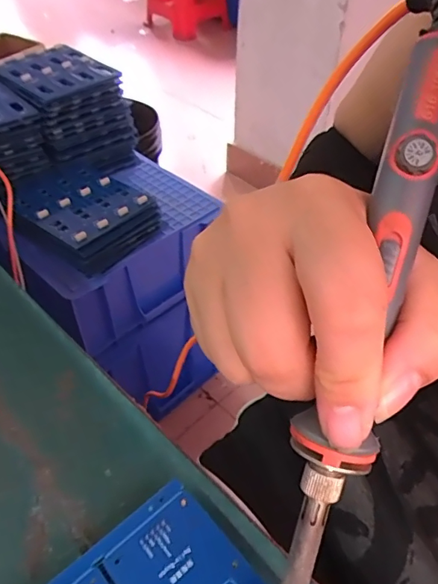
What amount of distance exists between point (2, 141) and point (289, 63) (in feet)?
3.178

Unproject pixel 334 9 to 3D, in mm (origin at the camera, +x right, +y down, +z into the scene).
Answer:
(322, -784, 1288)

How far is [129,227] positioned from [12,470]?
582 mm

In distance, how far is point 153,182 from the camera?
966 mm

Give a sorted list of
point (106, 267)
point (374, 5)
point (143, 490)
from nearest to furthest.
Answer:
point (143, 490), point (106, 267), point (374, 5)

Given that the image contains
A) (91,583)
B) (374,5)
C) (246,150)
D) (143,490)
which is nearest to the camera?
(91,583)

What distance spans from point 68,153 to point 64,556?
819mm

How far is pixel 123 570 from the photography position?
0.170 meters

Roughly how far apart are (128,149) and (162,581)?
2.980 ft

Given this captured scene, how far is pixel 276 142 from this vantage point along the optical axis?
1738mm

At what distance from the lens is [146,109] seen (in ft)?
4.848

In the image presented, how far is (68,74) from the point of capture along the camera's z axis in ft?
2.930

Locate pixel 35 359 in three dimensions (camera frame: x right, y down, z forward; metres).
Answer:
(-0.096, 0.036, 0.253)

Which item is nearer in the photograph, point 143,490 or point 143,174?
point 143,490

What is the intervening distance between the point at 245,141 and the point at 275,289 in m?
1.771

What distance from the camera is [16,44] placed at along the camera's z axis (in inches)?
72.83

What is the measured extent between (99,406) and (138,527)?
0.219 ft

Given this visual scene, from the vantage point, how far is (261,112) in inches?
64.70

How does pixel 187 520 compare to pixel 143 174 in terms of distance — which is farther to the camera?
pixel 143 174

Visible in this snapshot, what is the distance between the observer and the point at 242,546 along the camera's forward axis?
7.40 inches

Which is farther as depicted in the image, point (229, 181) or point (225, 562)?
point (229, 181)

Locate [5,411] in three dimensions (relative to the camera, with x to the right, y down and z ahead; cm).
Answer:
(-10.3, 5.8, 23.3)

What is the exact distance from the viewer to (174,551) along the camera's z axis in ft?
0.570
